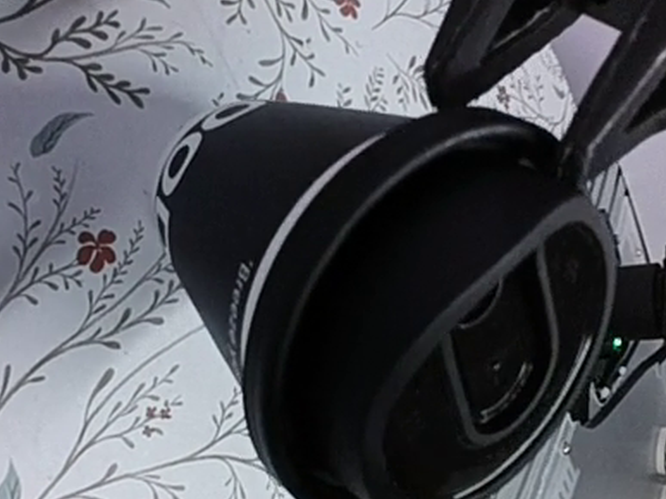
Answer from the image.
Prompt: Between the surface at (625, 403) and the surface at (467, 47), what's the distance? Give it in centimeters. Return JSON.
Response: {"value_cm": 53.6}

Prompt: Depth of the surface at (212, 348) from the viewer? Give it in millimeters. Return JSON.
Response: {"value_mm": 200}

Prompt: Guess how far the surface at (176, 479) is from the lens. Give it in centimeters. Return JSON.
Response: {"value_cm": 18.2}

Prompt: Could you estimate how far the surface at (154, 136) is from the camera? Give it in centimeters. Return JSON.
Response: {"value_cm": 19.1}

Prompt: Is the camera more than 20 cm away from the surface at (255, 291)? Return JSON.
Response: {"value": false}

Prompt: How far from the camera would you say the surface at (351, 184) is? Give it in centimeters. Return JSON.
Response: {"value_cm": 8.8}

